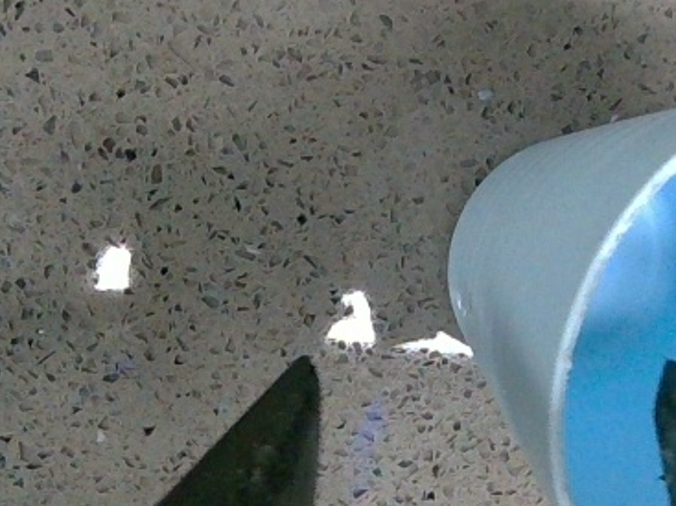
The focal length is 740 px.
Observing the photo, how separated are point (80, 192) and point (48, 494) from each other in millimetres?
65

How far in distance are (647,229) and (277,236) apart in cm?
8.5

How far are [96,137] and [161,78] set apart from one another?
0.057 feet

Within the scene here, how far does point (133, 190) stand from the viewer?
15.4 centimetres

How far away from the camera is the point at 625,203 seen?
8.2 cm

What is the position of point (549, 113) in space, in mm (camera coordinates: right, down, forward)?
(48, -32, 164)

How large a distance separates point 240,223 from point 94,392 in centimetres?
4.7

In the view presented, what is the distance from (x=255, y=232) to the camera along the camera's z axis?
6.24 inches

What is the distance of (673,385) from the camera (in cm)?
8.9

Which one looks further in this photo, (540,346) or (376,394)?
(376,394)

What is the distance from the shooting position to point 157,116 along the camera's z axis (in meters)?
0.152

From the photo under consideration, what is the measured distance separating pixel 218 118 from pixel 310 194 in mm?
24

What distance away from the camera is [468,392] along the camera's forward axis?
17.1cm

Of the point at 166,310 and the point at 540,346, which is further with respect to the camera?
the point at 166,310

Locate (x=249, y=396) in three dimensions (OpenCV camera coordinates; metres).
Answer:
(-0.019, 0.031, 0.164)

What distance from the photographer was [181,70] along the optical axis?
0.152m

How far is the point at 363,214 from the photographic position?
161mm

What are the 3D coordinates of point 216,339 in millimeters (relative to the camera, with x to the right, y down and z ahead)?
(-26, 19, 161)

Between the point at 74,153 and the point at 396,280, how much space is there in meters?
0.071

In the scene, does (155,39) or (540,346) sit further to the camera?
(155,39)

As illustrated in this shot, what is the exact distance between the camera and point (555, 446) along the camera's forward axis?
0.084 m
